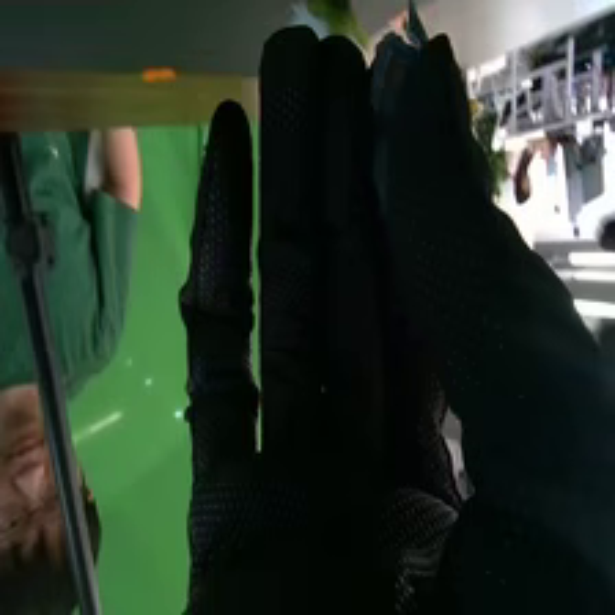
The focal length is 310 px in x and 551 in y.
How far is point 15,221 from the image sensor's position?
302mm

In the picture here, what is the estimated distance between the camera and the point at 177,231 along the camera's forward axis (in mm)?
1290

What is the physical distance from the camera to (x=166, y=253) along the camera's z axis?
4.127 feet

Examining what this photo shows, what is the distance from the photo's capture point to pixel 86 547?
1.173 feet

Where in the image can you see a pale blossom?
[306,17]

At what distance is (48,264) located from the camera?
12.75 inches
